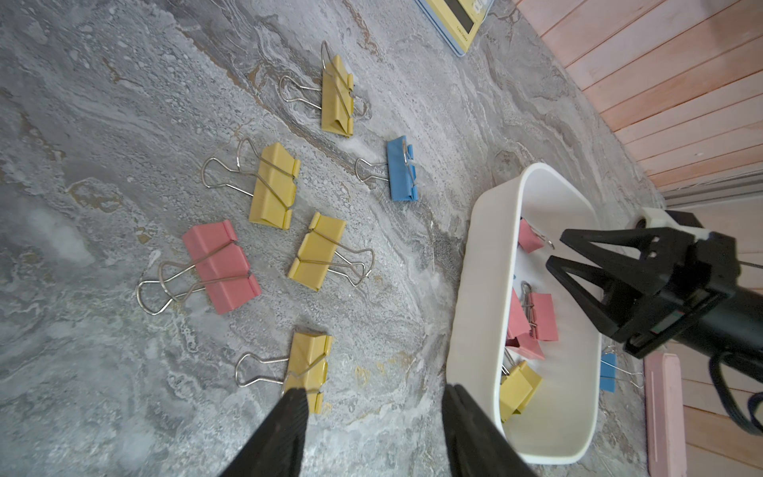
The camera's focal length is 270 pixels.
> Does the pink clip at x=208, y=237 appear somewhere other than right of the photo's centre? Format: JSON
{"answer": "yes"}
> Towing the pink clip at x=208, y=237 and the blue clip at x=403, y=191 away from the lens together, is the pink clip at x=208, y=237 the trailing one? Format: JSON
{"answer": "yes"}
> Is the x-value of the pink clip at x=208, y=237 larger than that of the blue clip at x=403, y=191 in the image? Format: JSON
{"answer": "no"}
